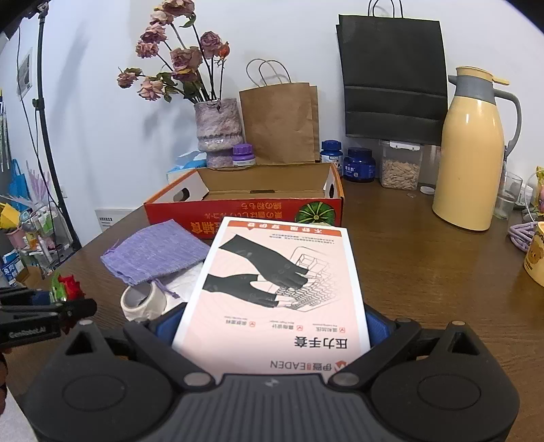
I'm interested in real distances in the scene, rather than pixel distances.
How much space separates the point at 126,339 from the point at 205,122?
671 millimetres

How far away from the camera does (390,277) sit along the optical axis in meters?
0.298

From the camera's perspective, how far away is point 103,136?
89.6 cm

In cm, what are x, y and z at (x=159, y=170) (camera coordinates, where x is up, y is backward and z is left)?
(30.2, -90.5, 45.1)

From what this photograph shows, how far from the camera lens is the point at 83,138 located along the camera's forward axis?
93.7 centimetres

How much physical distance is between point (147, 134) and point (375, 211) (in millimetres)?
865

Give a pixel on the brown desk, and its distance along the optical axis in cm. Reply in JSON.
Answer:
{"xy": [425, 265], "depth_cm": 31.0}

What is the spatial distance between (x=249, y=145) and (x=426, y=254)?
0.514 m

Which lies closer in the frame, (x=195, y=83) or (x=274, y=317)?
(x=274, y=317)

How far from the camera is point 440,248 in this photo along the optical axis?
13.52 inches

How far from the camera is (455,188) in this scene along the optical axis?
1.220ft

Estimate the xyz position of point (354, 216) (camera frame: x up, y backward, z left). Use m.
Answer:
(0.056, -0.455, -0.153)

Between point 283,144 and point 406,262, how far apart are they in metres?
0.460

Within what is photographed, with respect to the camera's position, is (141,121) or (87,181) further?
(87,181)

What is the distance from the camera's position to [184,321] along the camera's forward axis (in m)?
0.107

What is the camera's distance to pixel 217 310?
11.4 centimetres

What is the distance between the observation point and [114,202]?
1084 millimetres

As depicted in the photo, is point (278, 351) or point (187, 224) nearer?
point (278, 351)
